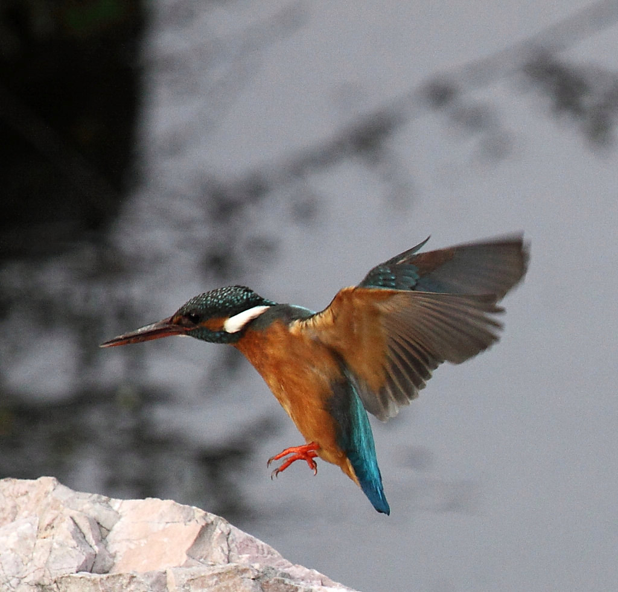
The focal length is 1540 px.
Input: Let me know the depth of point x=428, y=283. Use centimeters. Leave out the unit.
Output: 65.5
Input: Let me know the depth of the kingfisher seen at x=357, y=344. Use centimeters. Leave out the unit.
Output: 63.9
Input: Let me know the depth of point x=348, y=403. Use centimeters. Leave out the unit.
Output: 65.2
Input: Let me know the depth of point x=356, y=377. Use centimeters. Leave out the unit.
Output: 65.2
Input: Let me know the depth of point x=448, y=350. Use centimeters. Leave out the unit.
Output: 61.2
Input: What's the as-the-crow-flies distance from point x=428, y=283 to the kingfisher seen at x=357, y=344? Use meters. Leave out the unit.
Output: 0.043
